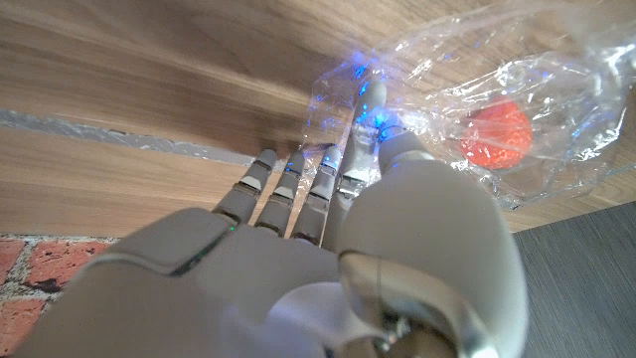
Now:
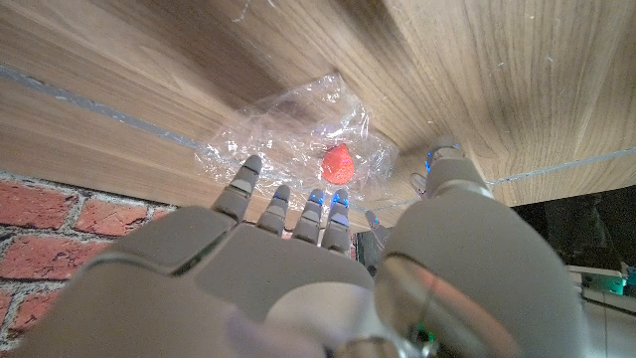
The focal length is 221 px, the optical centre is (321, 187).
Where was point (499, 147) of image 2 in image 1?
out of view
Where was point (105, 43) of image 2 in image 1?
[156, 37]
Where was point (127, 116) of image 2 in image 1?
[209, 151]
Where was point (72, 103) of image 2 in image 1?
[157, 152]
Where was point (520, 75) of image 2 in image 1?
out of view
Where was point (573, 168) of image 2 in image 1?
out of view
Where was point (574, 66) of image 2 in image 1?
out of view
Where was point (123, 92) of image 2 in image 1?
[197, 116]
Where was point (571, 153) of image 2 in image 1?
out of view
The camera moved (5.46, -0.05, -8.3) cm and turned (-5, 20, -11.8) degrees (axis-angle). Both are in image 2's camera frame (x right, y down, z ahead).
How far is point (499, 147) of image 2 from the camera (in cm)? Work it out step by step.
In image 1: out of view, so can't triangulate
Depth: about 28.5 cm
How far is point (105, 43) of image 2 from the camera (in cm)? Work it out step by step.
In image 1: (156, 37)
Lens distortion: small, but non-square pixels can throw off triangulation
Depth: about 15.0 cm
